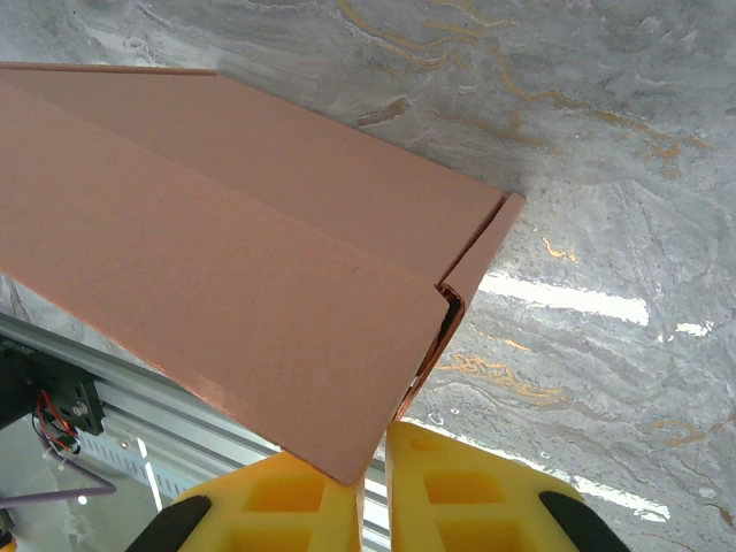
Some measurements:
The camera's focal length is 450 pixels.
1. does the camera sit more than 700mm from the spot at pixel (99, 363)
Reply YES or NO.
NO
2. is the box at (230, 263) closer than 200mm to the camera
Reply YES or NO.
YES
3. Measured from the camera, is the spot at pixel (246, 257) farther than the spot at pixel (79, 43)? Reply YES or NO.
NO
4. What is the Euclidean distance between the box at (230, 263) and the spot at pixel (282, 185) in millimetres? Digits only.
35
5. depth from camera for the spot at pixel (209, 83)
[millimetres] Digits only.
186
